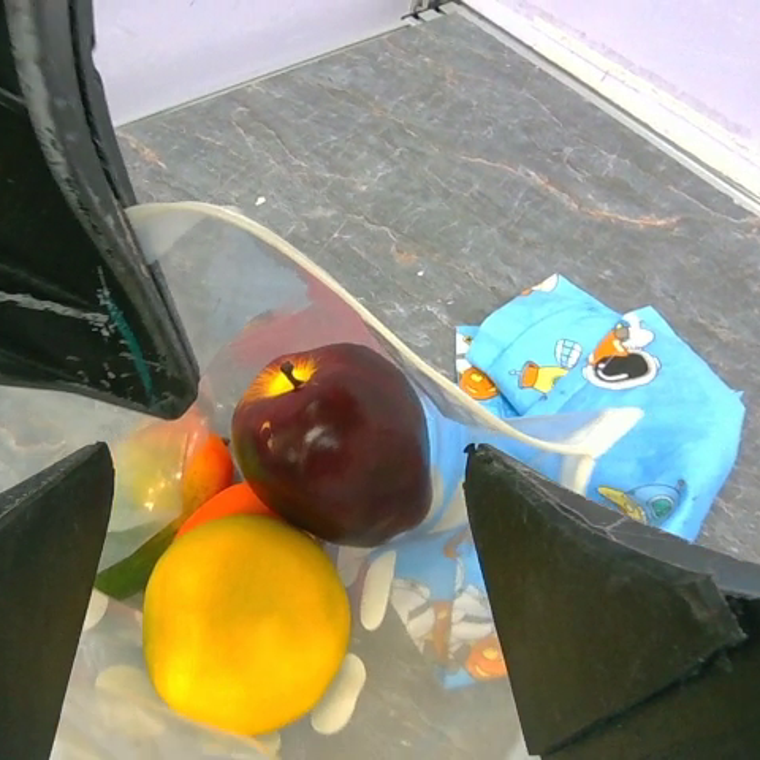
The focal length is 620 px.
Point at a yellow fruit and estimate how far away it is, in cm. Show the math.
Location: (247, 610)
Edges: (210, 723), (280, 523)
Size in the image = √((280 − 210)² + (723 − 523)²) = 212 px
True size ≈ 6.9 cm
Depth = focal length × true size / size in the image = 620 × 6.9 / 212 = 20.2 cm
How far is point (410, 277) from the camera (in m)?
0.451
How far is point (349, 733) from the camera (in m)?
0.295
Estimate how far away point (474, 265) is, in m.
0.458
